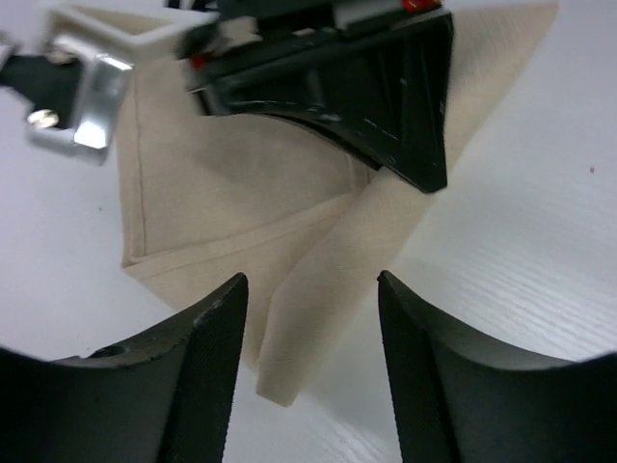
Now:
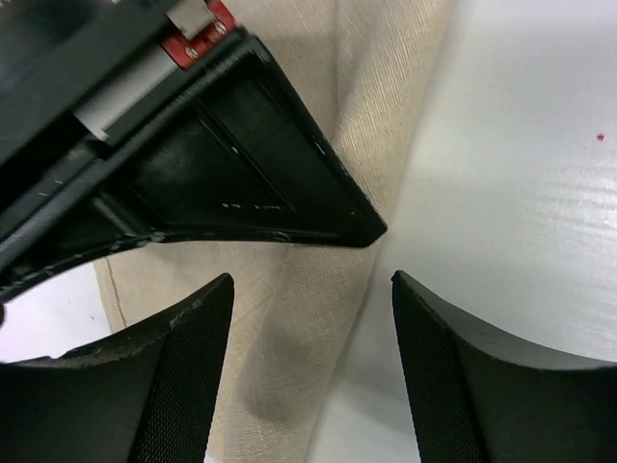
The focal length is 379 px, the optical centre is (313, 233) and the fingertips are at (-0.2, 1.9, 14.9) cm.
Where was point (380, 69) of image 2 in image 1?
[481, 73]
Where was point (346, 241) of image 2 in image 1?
[419, 183]
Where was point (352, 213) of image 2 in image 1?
[434, 164]
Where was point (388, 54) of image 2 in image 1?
[489, 66]
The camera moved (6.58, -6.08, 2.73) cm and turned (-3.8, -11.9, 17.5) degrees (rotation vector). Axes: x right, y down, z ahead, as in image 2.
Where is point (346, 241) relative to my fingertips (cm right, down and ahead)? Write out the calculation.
Same point in image 1: (419, 183)
Lens distortion: small
Corrected for the turn = (419, 183) rotated by (3.8, 11.9, -17.5) degrees = (485, 107)
Disparity in x = 485 - 346 = 139 px
Pixels from centre = 485 - 313 = 172 px
Depth = (focal length * move right - pixels from centre * move ahead) / disparity = (379 * 6.58 - 172 * 2.73) / 139 = (2493.82 - 469.56) / 139 = 2024.26 / 139 = 14.6 cm
Right of the camera = (x - centre x) * depth / focal length = (346 - 313) * 14.6 / 379 = 1.3 cm
Down from the camera = (y - centre y) * depth / focal length = (241 - 233) * 14.6 / 379 = 0.3 cm
From the fingertips = (right, down, depth) - fingertips = (1.3, 0.3, 14.6) - (-0.2, 1.9, 14.9) = (1.5, -1.6, -0.3) cm
Is that point where the fingertips would close? maybe
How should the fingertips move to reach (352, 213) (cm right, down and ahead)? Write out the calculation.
Same point in image 1: (434, 164)
Lens distortion: small
Corrected for the turn = (434, 164) rotated by (3.8, 11.9, -17.5) degrees = (496, 81)
Disparity in x = 496 - 352 = 144 px
Pixels from centre = 496 - 313 = 183 px
Depth = (focal length * move right - pixels from centre * move ahead) / disparity = (379 * 6.58 - 183 * 2.73) / 144 = (2493.82 - 499.59) / 144 = 1994.23 / 144 = 13.8 cm
Right of the camera = (x - centre x) * depth / focal length = (352 - 313) * 13.8 / 379 = 1.4 cm
Down from the camera = (y - centre y) * depth / focal length = (213 - 233) * 13.8 / 379 = -0.7 cm
From the fingertips = (right, down, depth) - fingertips = (1.4, -0.7, 13.8) - (-0.2, 1.9, 14.9) = (1.6, -2.6, -1.1) cm
Is that point where the fingertips would close? no
